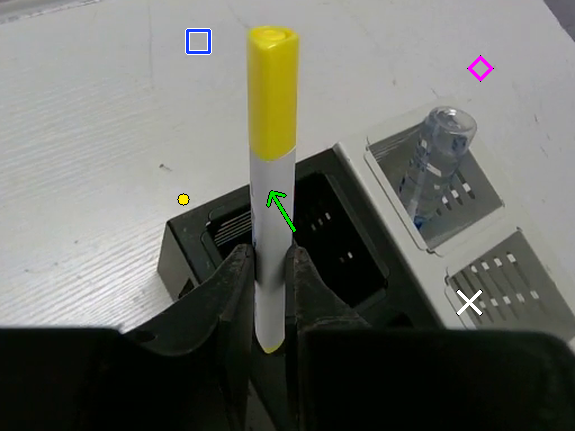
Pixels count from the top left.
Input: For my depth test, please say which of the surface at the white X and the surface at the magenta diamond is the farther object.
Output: The surface at the magenta diamond
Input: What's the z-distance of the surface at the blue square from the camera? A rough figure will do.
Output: 414mm
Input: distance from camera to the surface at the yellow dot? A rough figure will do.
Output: 362mm
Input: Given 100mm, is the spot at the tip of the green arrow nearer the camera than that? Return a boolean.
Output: False
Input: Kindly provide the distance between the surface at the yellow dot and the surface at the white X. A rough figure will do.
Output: 231mm
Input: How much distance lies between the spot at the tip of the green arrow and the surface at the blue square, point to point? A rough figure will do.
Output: 336mm
